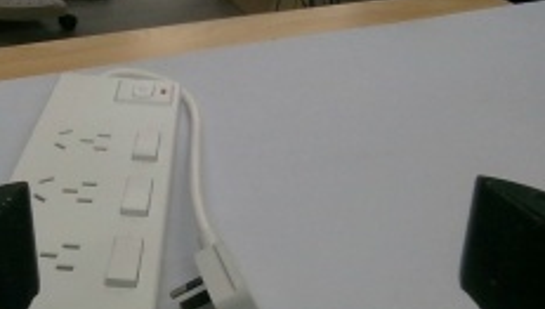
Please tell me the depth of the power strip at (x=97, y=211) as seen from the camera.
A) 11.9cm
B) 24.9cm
B)
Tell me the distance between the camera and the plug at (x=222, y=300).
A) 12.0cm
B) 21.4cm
B)
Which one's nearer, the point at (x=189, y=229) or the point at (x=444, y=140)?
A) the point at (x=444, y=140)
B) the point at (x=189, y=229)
B)
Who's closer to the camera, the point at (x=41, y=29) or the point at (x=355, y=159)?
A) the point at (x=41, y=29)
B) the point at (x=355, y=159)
B)
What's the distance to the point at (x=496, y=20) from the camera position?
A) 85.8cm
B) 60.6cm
B)
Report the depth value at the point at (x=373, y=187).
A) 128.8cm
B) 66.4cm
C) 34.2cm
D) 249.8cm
C)
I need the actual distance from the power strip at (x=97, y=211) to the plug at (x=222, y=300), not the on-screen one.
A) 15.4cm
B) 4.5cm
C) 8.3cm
C)
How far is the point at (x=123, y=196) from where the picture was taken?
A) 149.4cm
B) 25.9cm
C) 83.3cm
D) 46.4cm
B)
